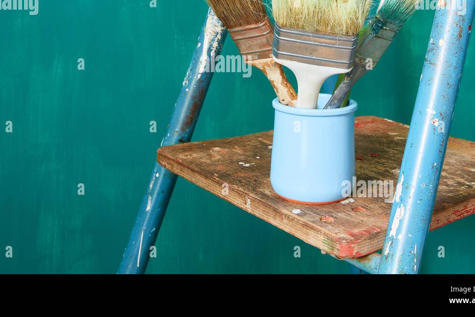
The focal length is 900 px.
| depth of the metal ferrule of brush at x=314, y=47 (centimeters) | 99 |
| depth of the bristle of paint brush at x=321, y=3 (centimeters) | 98 |
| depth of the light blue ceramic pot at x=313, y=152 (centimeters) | 101 |
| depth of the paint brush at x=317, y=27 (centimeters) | 98 |
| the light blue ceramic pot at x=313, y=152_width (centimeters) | 9 |
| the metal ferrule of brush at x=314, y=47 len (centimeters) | 9 |
